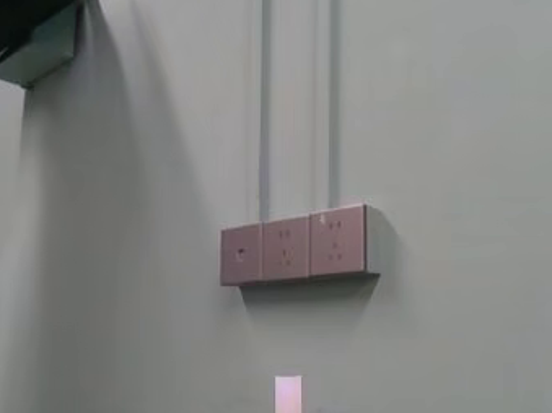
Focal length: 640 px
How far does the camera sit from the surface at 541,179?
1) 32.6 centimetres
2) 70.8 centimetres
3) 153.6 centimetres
2)

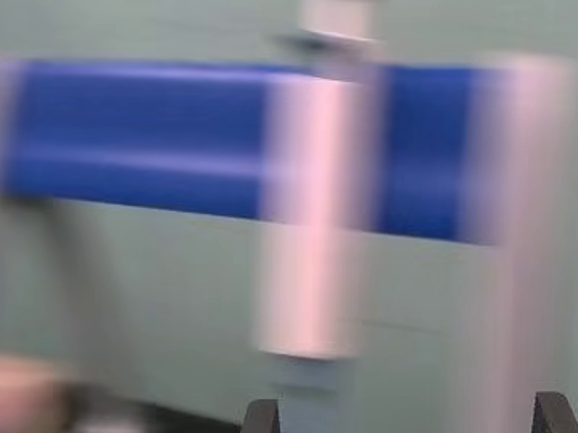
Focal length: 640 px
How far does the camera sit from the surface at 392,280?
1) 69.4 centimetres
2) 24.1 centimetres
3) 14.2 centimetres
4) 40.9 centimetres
1)

